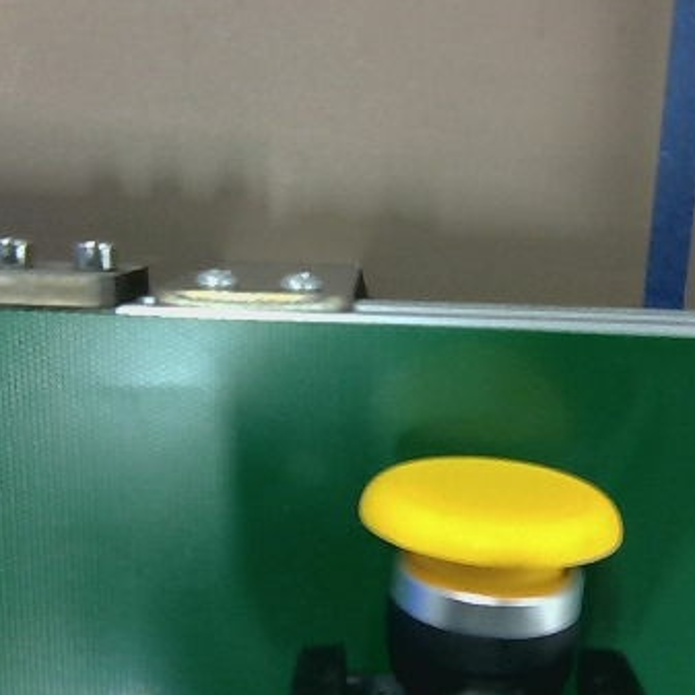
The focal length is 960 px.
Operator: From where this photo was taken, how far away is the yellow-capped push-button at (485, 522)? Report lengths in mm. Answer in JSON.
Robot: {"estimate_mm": 143}
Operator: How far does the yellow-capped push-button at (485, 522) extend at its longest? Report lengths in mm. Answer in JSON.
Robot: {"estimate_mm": 41}
